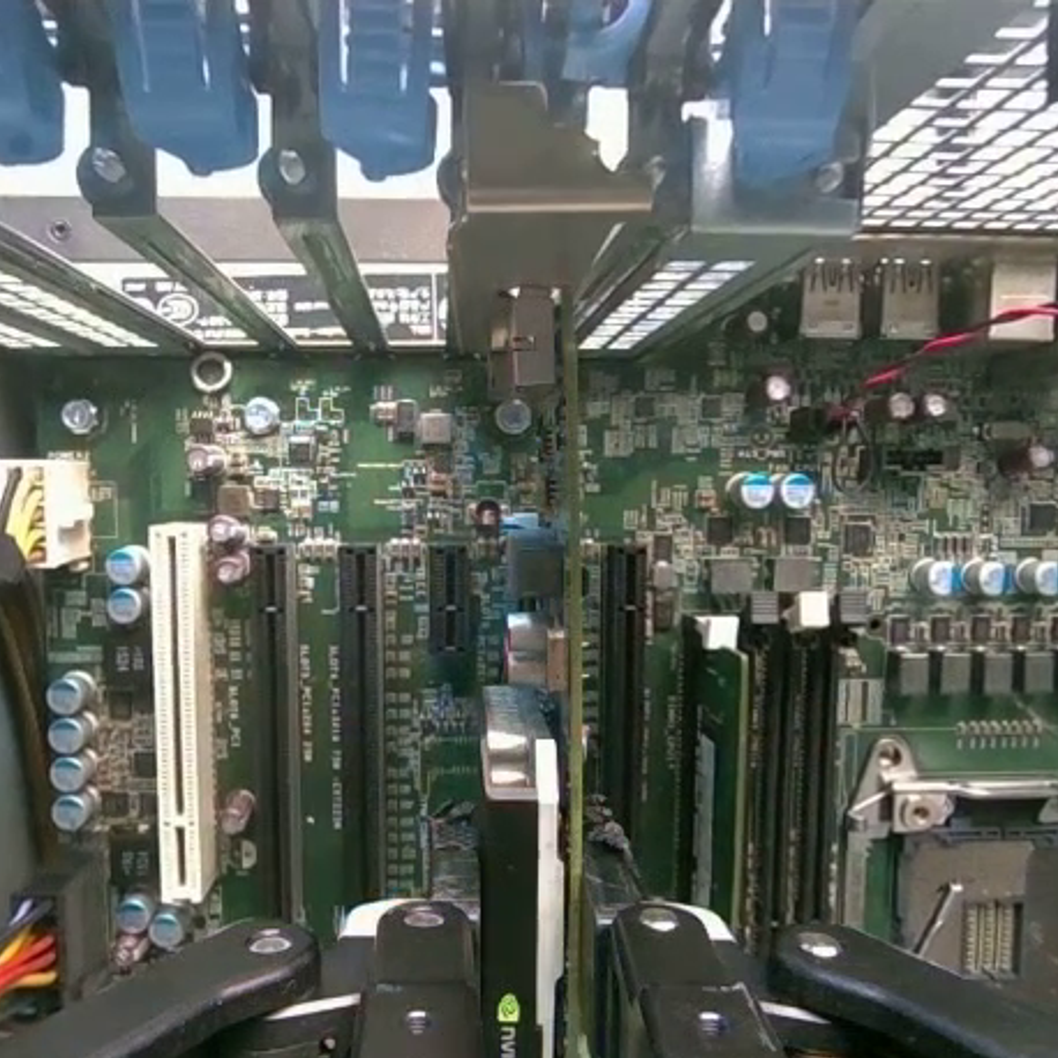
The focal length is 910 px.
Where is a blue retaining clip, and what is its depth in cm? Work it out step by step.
Pixel: (375, 84)
Edges: (319, 90), (430, 90)
Size in the image = 430 - 319 = 111 px
True size ≈ 1.1 cm
Depth = focal length · true size / size in the image = 910 · 1.1 / 111 = 9.0 cm
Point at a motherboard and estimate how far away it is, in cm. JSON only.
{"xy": [437, 463], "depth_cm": 21.3}
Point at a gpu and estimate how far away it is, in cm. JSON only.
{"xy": [523, 878], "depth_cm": 13.3}
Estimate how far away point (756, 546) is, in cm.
21.7
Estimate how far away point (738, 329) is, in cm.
20.9
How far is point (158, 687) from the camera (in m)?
0.201
